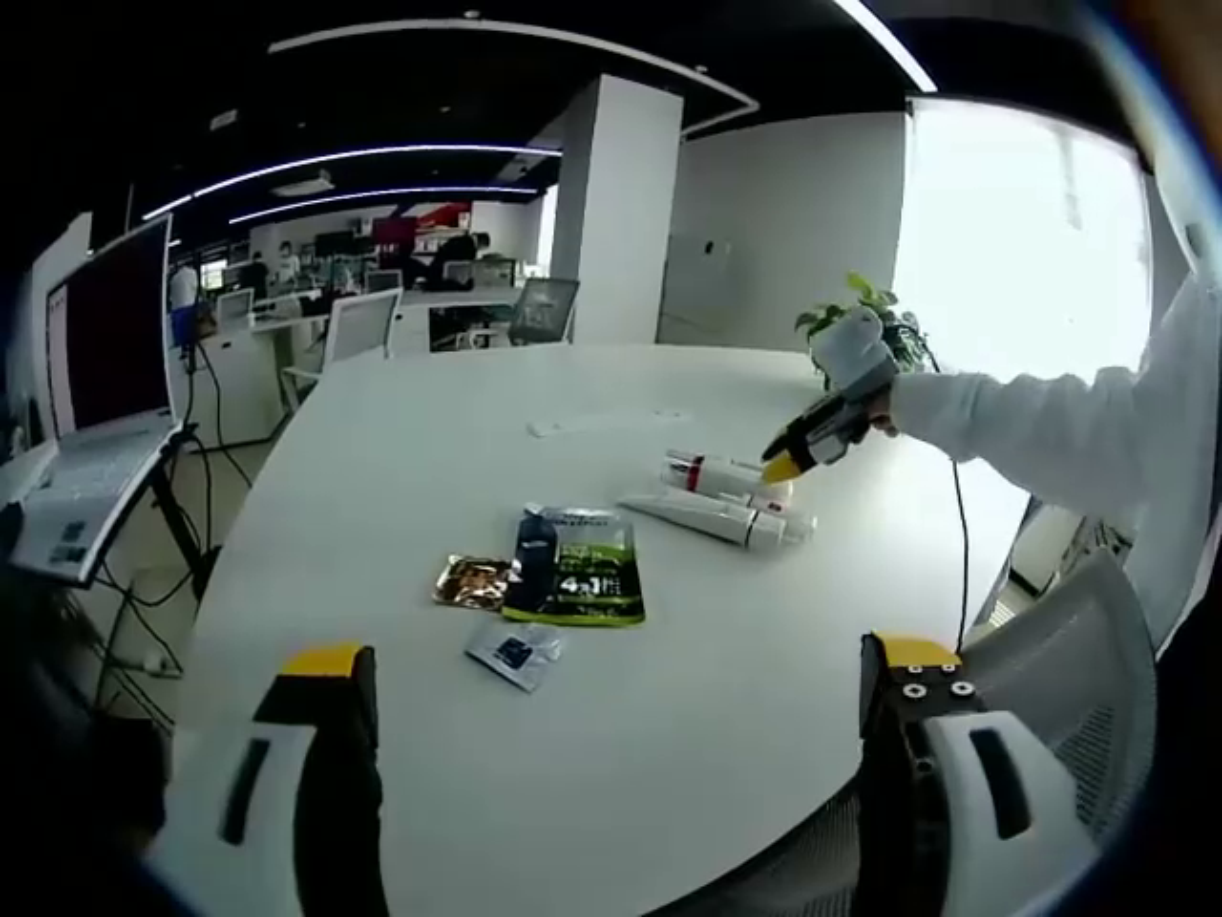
If the potted plant were picked up and set down at the green packet, it would have traveled across the image to the left.
Pushing the potted plant to the green packet moves it, in depth from the camera, closer
The vertical direction in the picture that takes the potted plant to the green packet is down.
